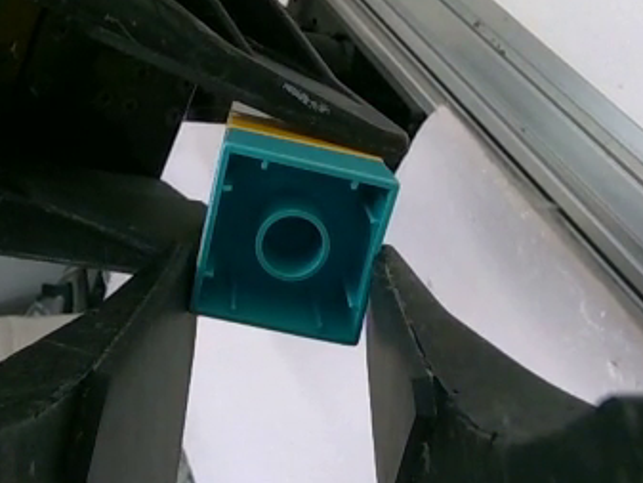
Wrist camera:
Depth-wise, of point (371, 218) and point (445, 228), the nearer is point (371, 218).
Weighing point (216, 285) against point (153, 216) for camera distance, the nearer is point (216, 285).
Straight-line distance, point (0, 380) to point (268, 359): fifty-nine centimetres.
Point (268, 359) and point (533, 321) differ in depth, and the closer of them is point (533, 321).
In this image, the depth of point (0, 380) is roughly eight centimetres.
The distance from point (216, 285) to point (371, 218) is three centimetres.
